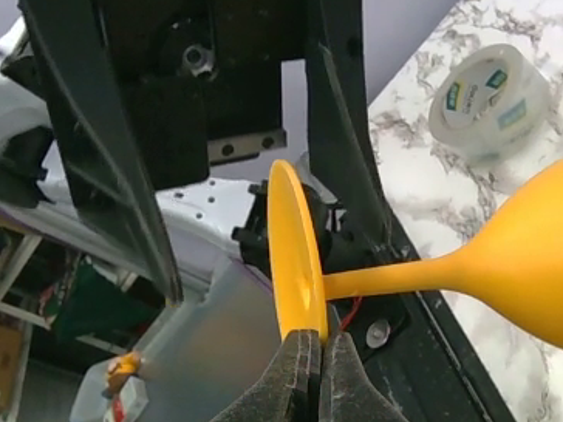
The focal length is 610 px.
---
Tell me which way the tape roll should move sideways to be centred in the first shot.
left
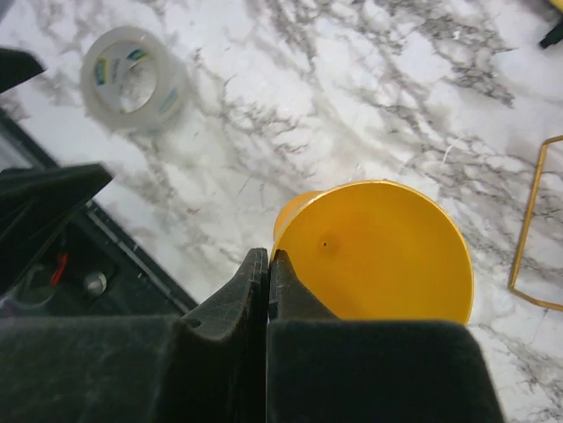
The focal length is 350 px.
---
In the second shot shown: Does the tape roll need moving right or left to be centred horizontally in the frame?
right
